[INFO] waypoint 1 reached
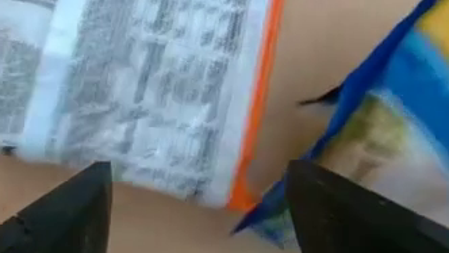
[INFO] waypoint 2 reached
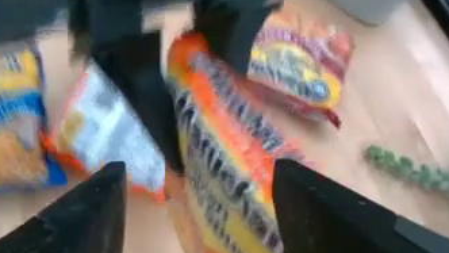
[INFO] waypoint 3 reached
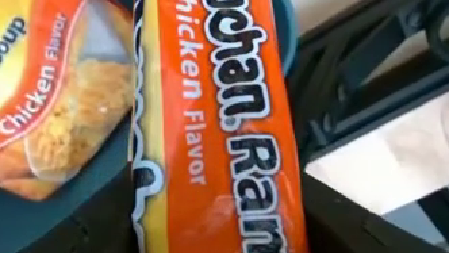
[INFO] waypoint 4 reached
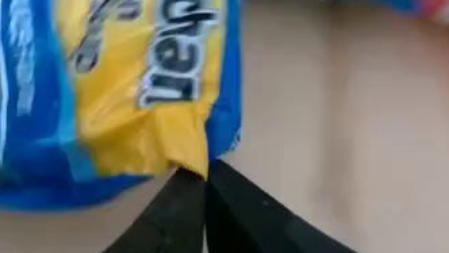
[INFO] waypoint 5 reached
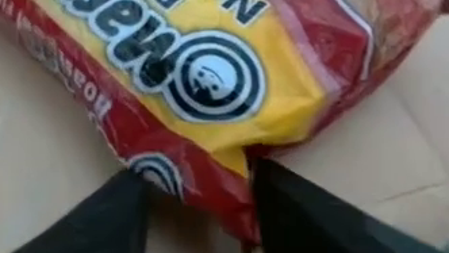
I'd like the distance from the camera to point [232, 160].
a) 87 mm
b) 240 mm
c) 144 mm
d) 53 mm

a) 87 mm

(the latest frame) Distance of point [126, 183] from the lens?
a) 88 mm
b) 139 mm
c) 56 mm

a) 88 mm

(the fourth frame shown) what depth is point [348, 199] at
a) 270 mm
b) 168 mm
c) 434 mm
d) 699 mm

b) 168 mm

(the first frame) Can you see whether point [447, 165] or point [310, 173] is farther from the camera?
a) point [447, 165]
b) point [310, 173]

a) point [447, 165]

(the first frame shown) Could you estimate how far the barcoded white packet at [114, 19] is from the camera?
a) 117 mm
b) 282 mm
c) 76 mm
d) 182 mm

a) 117 mm

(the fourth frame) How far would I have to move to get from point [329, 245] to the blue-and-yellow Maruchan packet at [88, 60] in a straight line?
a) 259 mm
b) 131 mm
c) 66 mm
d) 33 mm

c) 66 mm

